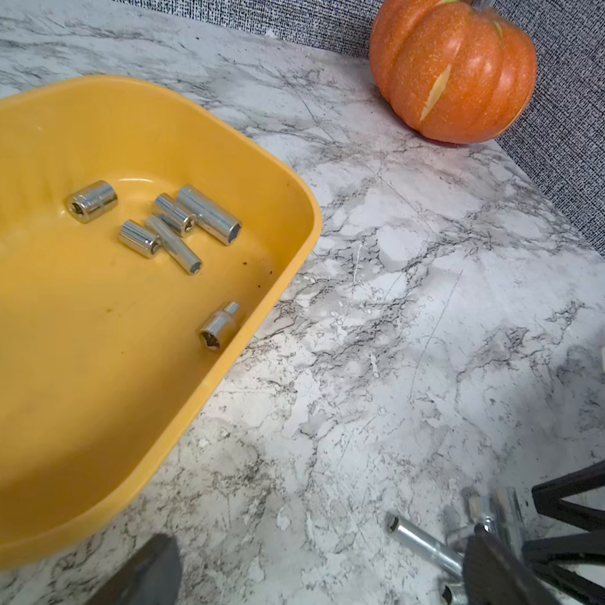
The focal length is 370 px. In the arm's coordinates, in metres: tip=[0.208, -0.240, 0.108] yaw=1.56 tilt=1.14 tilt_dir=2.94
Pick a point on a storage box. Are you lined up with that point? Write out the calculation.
Storage box: pixel (1, 518)
Spot straight below the gripper: (232, 583)
Gap right in the picture ≈ -0.094 m
Gap up in the picture ≈ 0.018 m
Picture right, in the arm's axes = (cos(yaw), sin(yaw)) = (cos(1.56), sin(1.56)) = (0.011, 1.000)
Picture up, in the arm's axes = (-sin(yaw), cos(yaw)) = (-1.000, 0.011)
Move = gap right · picture right + gap up · picture up = -0.094 · (0.011, 1.000) + 0.018 · (-1.000, 0.011) = (-0.019, -0.094) m
Target = tip + move = (0.208, -0.240) + (-0.019, -0.094) = (0.189, -0.334) m
Length of the move = √((-0.019)² + (-0.094)²) = 0.096 m
Lined up (within 0.02 m)? 0.096 ≥ 0.02, so no
